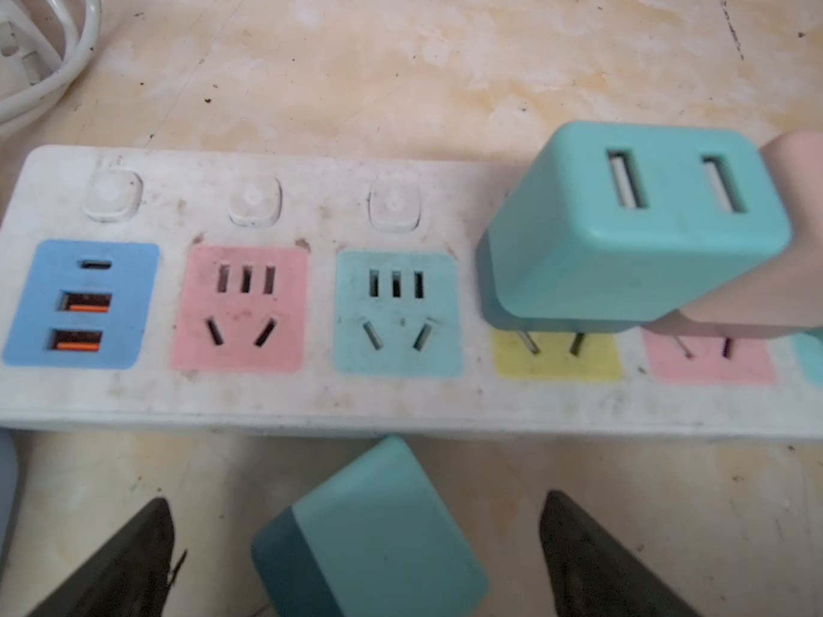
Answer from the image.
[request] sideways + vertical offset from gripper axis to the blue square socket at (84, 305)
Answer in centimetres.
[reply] Move 7.2 cm to the left and 3.5 cm up.
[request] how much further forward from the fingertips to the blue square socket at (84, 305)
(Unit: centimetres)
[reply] Around 3.6 cm forward.
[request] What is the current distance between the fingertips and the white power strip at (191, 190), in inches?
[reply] approx 3.8 in
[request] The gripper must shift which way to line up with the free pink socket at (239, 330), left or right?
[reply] Left, that's it.
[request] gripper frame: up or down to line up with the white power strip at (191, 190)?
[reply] For pointing at the white power strip at (191, 190), the required vertical shift in the tool frame is up.
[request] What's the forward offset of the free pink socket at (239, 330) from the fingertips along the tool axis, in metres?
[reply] 0.029 m ahead.
